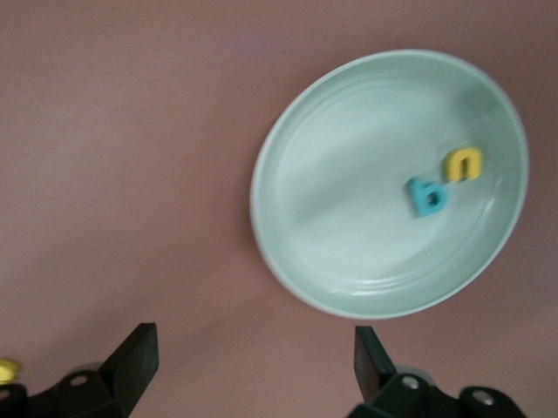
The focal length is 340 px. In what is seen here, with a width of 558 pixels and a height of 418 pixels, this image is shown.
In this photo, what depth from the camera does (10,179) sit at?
242 mm

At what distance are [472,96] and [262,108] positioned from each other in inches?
5.67

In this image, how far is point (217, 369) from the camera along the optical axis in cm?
31.1

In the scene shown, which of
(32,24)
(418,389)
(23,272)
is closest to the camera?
(418,389)

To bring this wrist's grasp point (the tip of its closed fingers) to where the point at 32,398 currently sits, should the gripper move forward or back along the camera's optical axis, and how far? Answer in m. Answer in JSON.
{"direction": "back", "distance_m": 0.059}

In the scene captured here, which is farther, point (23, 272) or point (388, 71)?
point (23, 272)

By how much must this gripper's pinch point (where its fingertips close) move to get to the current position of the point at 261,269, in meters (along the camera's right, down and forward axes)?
(-0.006, -0.011, 0.116)

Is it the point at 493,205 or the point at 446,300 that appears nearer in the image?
the point at 493,205

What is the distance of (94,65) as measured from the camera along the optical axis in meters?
0.222

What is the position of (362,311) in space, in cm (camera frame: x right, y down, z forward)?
(6.6, 8.2, 27.2)

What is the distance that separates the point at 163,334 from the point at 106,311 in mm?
52

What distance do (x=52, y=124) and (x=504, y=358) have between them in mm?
441

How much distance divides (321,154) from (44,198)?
0.207 m

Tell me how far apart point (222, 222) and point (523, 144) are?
0.223 m

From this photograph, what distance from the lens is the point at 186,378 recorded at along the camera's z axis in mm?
313

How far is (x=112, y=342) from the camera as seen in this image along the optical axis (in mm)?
294

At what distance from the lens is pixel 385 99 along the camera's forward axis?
0.236m

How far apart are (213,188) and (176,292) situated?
0.316 feet

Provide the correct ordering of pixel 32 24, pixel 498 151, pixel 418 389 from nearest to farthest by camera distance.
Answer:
1. pixel 418 389
2. pixel 32 24
3. pixel 498 151

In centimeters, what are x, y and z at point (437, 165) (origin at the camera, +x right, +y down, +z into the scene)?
(11.9, -3.4, 25.5)

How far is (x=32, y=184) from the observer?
244mm

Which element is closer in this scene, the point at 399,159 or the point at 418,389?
the point at 418,389

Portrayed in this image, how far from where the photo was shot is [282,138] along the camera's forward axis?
9.10 inches

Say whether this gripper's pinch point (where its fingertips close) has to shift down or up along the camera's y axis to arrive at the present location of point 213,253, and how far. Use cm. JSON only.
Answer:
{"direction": "up", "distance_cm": 2.5}

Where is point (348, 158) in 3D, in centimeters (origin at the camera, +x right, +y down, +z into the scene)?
(5.0, -3.9, 24.9)

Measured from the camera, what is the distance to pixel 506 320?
1.027 ft

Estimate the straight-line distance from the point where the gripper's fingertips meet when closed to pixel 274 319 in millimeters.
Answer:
138
